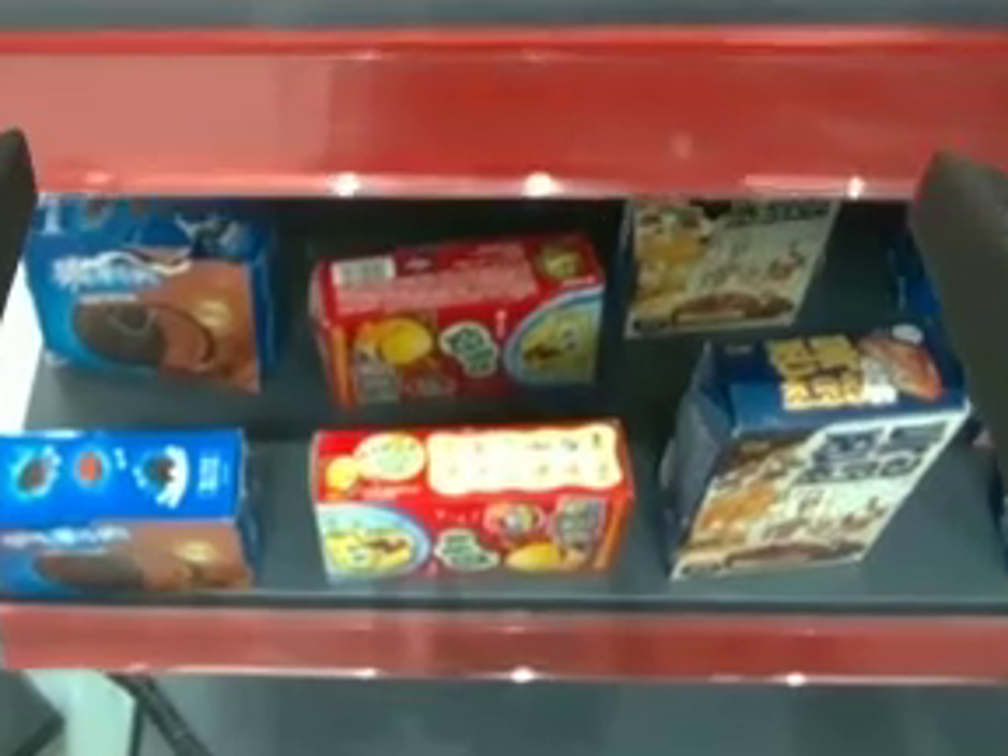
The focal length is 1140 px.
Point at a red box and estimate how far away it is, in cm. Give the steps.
Pixel: (439, 498)
Edges: (317, 507), (632, 495)
Size in the image = √((632 − 317)² + (507 − 495)²) = 315 px
Real size ≈ 15.7 cm
Distance from the camera = focal length × real size ÷ size in the image = 1140 × 15.7 ÷ 315 = 56.8 cm
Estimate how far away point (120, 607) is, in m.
0.619
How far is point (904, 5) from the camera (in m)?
0.288
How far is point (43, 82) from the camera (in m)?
0.294
